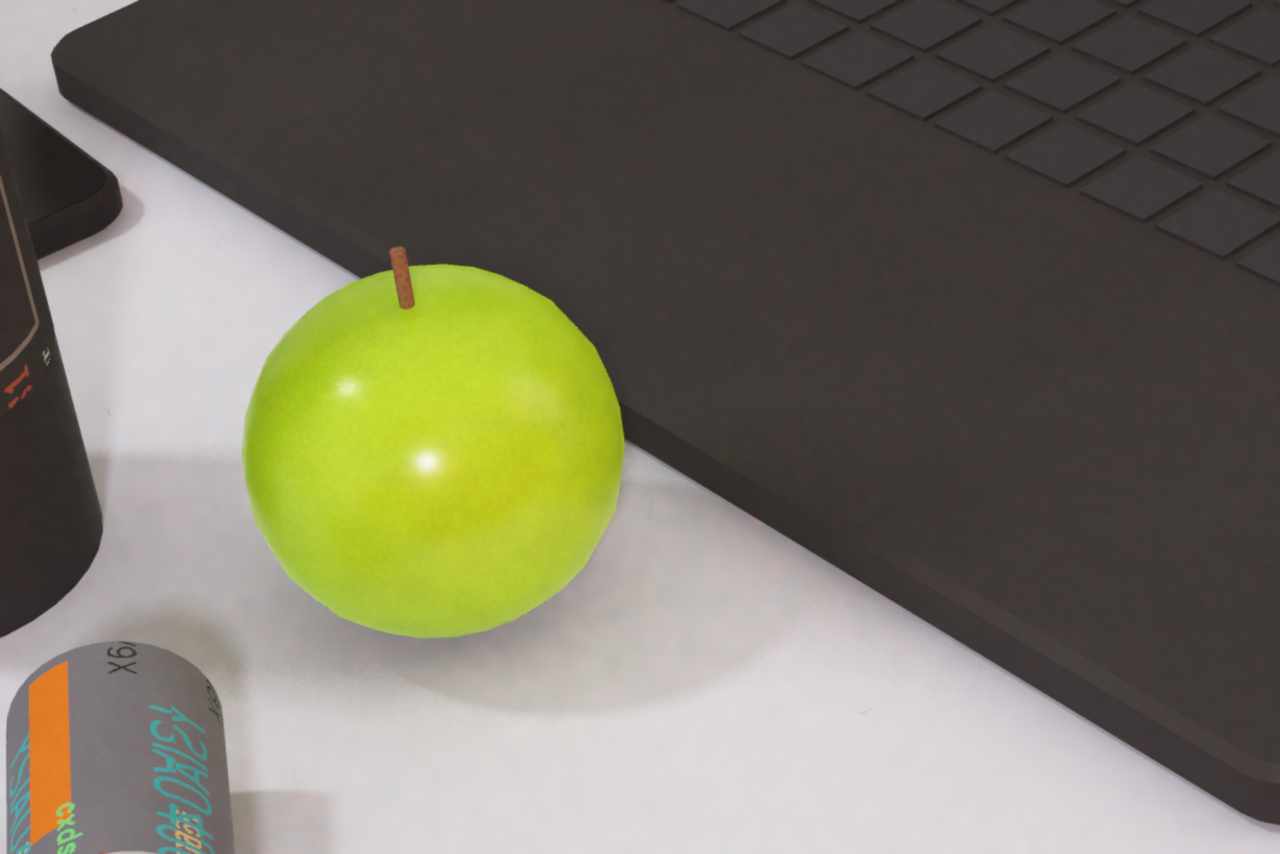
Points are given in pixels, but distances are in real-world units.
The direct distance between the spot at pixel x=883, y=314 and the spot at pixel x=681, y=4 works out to 4.9 inches.
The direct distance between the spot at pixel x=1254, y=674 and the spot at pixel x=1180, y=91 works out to 6.8 inches.
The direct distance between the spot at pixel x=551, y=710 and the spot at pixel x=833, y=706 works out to 1.8 inches.
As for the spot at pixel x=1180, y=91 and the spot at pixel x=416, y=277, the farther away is the spot at pixel x=1180, y=91.
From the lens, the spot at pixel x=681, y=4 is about 26.6 inches away.
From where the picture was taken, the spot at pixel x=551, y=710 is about 20.4 inches away.
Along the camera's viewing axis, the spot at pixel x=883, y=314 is 22.7 inches out.
